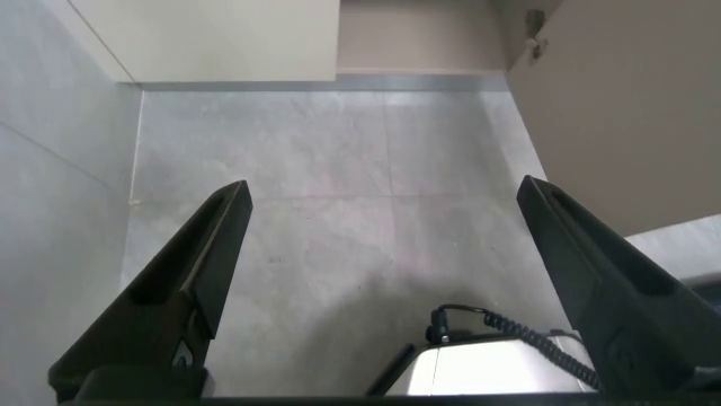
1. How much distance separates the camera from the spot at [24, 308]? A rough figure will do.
about 45 cm
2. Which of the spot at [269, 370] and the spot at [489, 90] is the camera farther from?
the spot at [489, 90]
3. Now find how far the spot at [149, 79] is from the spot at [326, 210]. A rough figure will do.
about 39 cm
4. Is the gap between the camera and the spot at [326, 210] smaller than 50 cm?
nope
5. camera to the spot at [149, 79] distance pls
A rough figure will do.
about 65 cm
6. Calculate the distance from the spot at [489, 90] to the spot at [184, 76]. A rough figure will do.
about 63 cm
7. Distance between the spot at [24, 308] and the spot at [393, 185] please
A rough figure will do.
about 59 cm
